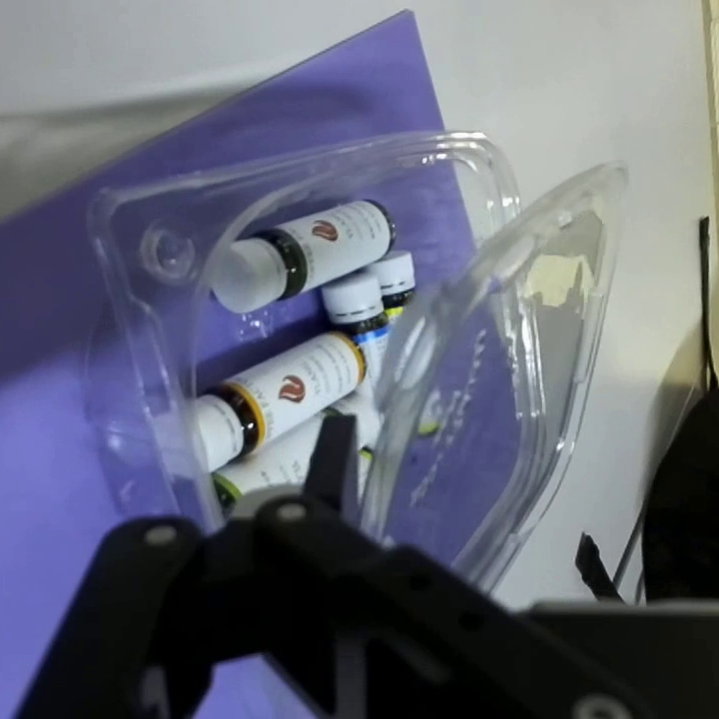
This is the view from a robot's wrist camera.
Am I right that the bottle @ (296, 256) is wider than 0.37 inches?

Yep.

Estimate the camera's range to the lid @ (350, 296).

10.6 inches.

